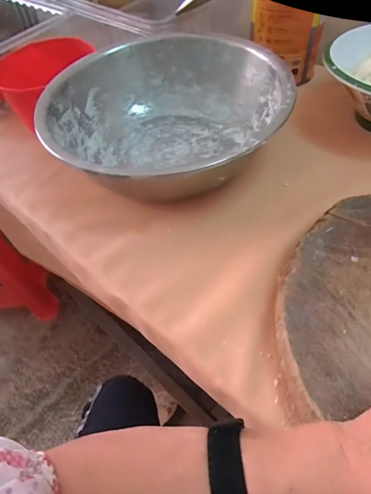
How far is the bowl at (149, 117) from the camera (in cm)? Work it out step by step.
Opposite edges: (45, 148), (293, 76)
Real span: about 38.0 cm
Span in the image = sqrt((293 - 45)^2 + (148 - 76)^2) = 258 px
Focal length: about 330 px
Distance from the camera = focal length * real span / span in the image = 330 * 38.0 / 258 = 48.6 cm
